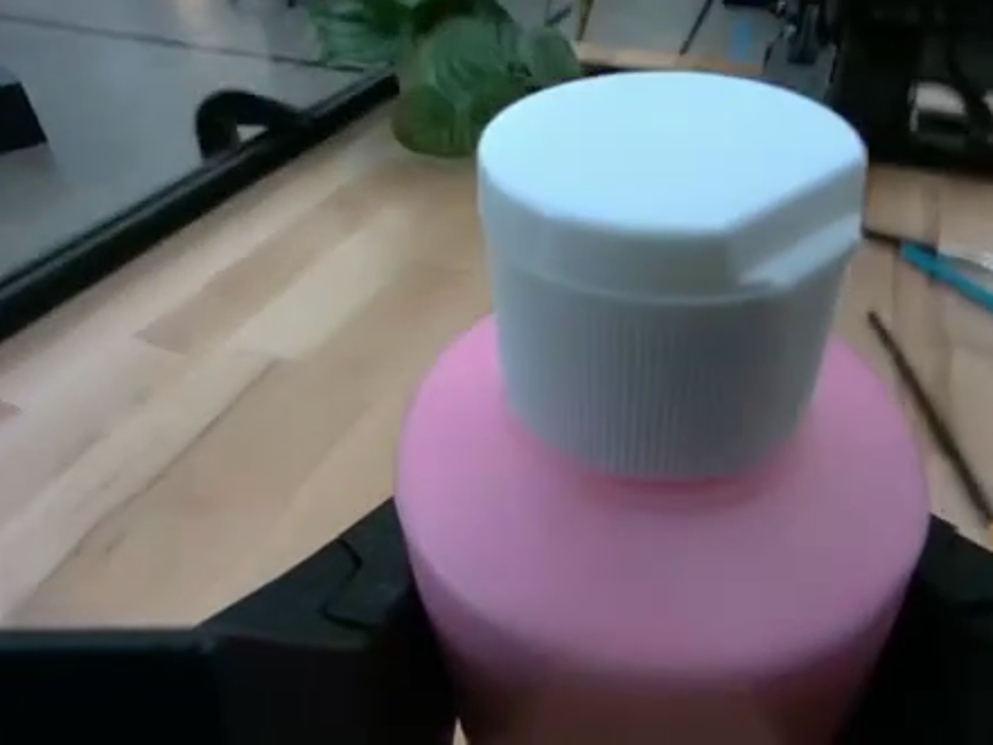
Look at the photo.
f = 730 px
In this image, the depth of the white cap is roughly 45 mm.
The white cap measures 25 mm across.
